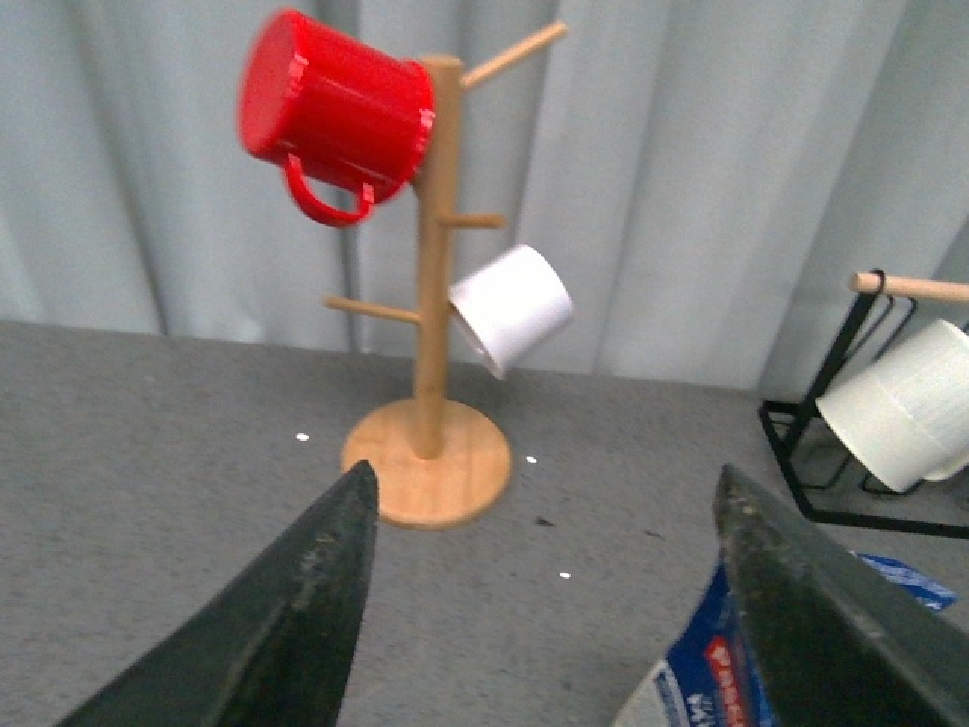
**To push the red mug at x=338, y=112 out of the shot without it ever being centred, should the camera turn left or right?**
right

**Turn the image upside down: which of the red mug at x=338, y=112 or the cup at x=900, y=412 would now appear lower?**
the red mug

**In this photo, which edge of the cup at x=900, y=412 faces toward the red mug at x=338, y=112: right or left?**
left

**Would a line sliding down from the top of the photo reach the red mug at x=338, y=112 before the cup at x=900, y=412?**
yes

**For a person standing where the camera is and facing the same way, which hand, left or right, is nearer to the cup at x=900, y=412?**
right

